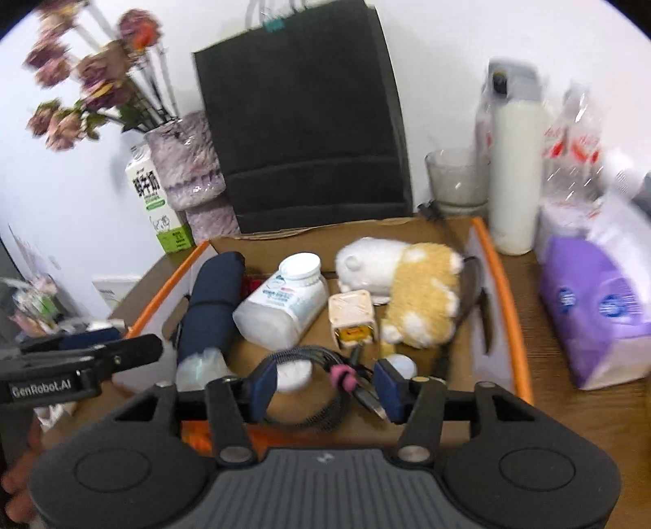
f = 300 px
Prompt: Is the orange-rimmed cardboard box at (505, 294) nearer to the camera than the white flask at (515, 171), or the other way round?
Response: the orange-rimmed cardboard box

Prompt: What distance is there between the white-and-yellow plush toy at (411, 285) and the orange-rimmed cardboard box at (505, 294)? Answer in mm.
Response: 77 mm

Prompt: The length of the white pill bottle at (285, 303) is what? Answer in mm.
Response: 98 mm

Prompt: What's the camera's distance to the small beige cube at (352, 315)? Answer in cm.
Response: 26.4 cm

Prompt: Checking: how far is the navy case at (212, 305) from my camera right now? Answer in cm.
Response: 28.7 cm

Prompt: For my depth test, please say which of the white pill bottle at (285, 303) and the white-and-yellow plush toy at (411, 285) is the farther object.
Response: the white pill bottle

